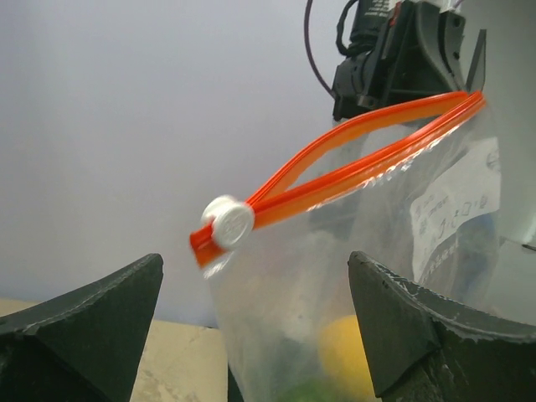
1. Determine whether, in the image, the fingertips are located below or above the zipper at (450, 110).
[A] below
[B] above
[A]
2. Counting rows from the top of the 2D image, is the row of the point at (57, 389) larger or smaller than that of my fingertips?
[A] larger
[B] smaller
[A]
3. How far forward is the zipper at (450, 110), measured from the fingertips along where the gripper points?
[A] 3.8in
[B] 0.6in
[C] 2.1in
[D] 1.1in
[A]
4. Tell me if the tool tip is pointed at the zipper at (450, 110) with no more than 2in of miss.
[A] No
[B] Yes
[A]
